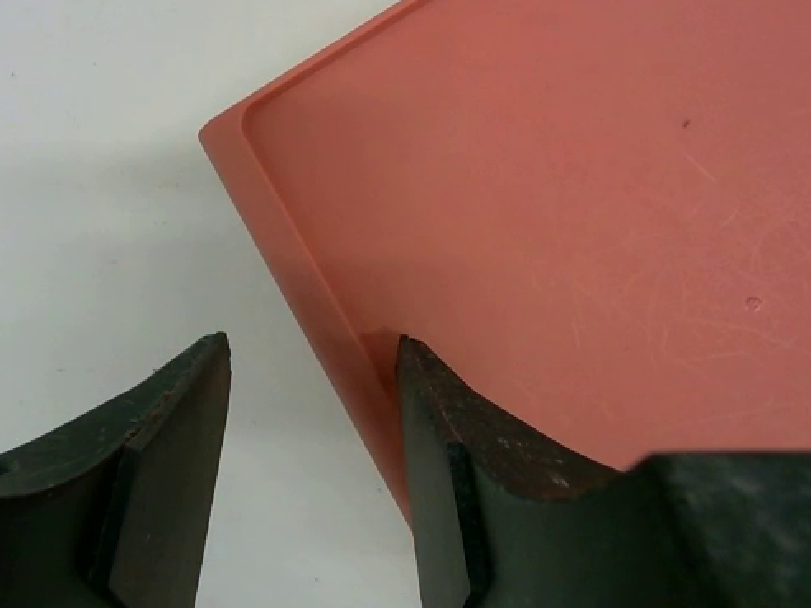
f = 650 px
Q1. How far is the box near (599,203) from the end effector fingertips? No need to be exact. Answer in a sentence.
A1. The box near (599,203) is 0.07 meters away.

